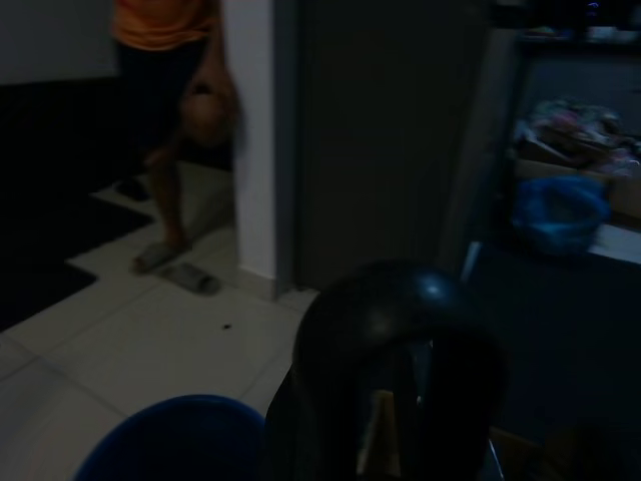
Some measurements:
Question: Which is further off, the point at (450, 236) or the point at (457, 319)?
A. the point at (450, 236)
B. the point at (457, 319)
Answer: A.

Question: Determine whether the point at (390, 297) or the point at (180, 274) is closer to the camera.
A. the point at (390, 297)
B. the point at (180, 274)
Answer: A.

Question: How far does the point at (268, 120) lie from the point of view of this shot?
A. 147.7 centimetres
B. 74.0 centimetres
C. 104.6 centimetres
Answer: C.

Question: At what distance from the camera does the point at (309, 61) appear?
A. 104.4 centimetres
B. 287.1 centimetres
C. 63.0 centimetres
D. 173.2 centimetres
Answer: A.

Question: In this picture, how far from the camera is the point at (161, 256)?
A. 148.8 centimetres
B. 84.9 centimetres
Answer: A.

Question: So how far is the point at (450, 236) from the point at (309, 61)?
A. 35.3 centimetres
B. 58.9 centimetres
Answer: B.

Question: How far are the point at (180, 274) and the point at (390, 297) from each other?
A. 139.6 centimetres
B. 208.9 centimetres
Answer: A.

